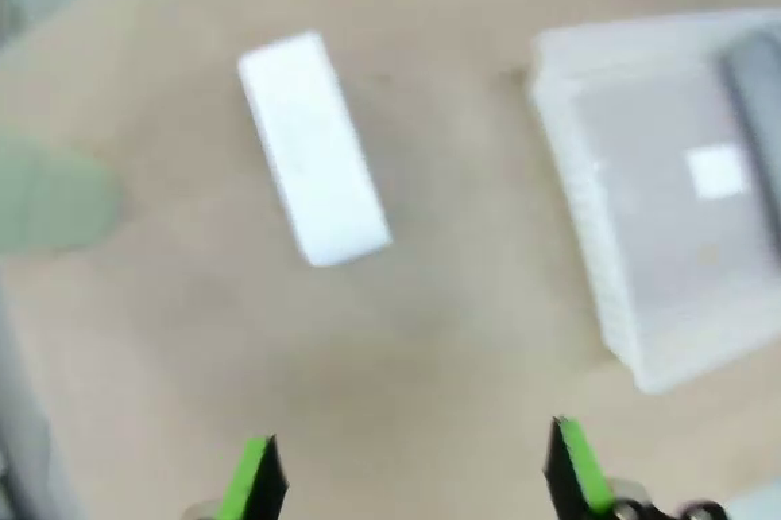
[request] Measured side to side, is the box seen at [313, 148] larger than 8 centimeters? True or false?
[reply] False.
